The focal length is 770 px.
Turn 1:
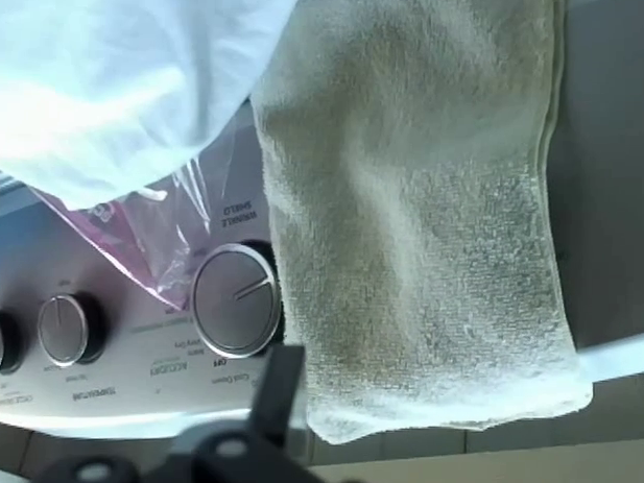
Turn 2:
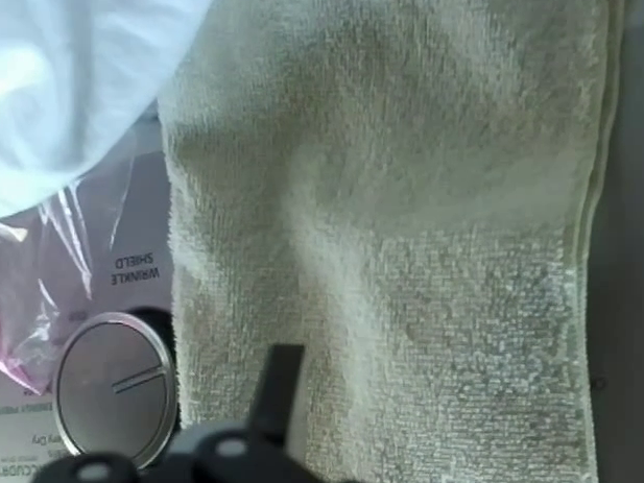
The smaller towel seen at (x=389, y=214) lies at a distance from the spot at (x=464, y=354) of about 0.06 m.
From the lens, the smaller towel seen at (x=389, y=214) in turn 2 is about 0.26 m away.
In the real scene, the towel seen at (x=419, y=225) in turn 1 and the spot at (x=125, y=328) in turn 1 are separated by 0.23 m, point to point.
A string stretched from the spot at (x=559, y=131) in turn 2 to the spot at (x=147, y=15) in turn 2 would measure 0.13 m.
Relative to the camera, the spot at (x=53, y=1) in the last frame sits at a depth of 0.24 m.
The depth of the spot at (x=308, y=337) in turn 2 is 0.28 m.
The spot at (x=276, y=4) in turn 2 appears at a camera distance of 0.27 m.
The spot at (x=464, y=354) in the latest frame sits 0.23 m from the camera.
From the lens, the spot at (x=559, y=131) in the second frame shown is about 0.25 m away.
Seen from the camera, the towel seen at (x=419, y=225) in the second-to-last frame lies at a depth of 0.38 m.
